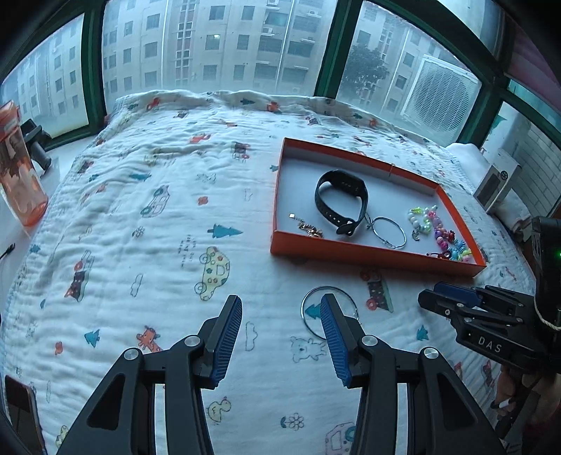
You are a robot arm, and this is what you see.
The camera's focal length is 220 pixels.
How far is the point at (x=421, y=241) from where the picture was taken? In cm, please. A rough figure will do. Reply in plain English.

24 cm, roughly.

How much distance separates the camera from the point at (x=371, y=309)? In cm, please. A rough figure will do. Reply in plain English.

Depth: 17 cm.

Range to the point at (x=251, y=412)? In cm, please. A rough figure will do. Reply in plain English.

About 11 cm from the camera.

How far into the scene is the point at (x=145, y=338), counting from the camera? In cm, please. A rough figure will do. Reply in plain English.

Looks like 13 cm.

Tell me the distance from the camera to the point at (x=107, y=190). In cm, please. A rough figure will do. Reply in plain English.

It's 21 cm away.

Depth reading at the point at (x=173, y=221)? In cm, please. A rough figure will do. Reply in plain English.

Maybe 20 cm.

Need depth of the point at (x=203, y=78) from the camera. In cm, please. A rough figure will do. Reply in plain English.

Around 38 cm.

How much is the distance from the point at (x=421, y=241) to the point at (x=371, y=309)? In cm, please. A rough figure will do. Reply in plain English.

It's about 14 cm.

